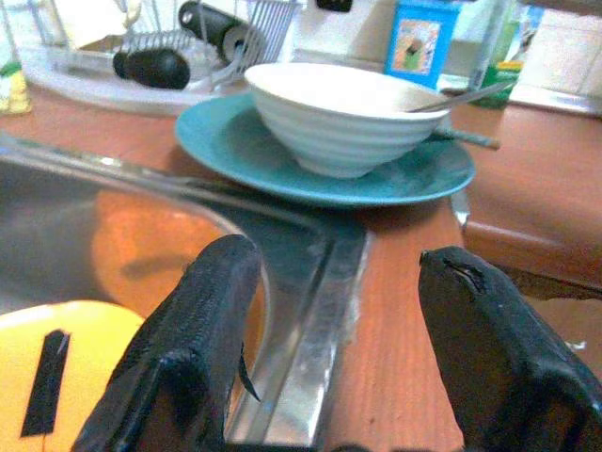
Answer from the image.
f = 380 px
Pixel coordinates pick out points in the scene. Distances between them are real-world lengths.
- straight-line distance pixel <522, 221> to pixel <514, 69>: 43.5 cm
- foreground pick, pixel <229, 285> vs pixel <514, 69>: pixel <229, 285>
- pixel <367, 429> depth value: 14.3 cm
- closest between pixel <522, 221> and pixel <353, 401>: pixel <353, 401>
